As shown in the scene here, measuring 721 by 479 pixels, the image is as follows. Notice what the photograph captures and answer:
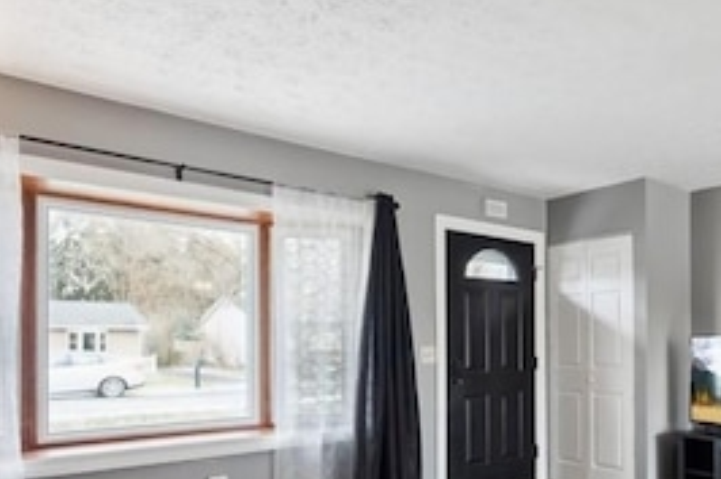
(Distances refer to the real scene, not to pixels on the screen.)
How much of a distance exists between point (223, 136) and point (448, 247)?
1.61 metres

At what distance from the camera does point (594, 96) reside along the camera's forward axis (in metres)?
3.16

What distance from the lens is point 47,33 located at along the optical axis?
3.13 meters

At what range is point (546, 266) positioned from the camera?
17.2ft

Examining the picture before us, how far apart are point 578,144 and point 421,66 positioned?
137 centimetres

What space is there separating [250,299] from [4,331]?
1.22 m

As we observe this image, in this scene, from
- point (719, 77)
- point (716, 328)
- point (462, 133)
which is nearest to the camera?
point (719, 77)

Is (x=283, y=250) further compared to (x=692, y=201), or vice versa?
(x=692, y=201)

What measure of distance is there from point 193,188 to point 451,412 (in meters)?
2.16

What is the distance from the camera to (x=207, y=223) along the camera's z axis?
423 centimetres

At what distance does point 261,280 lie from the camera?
430 centimetres

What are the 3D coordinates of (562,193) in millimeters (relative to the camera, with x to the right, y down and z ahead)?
(1620, -370, 5137)

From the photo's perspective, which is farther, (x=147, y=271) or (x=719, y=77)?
(x=147, y=271)

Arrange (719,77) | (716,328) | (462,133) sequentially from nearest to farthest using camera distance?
(719,77), (462,133), (716,328)

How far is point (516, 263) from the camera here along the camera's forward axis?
5.15 m

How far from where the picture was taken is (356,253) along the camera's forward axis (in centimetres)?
433

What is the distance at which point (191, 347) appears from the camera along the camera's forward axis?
4.14 m

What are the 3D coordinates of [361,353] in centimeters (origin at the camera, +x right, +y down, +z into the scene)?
(5, 72, 420)

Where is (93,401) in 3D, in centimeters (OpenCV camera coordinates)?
(-128, 87, 385)

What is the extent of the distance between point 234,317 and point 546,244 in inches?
97.2

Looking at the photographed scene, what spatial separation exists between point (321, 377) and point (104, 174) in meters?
1.50

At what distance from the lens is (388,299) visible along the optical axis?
14.0 feet

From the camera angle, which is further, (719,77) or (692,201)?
(692,201)
